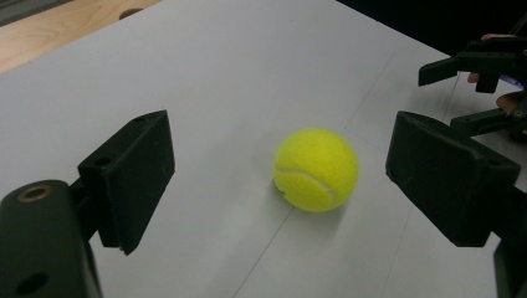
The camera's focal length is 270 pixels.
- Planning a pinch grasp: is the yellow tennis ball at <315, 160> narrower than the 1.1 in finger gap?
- No
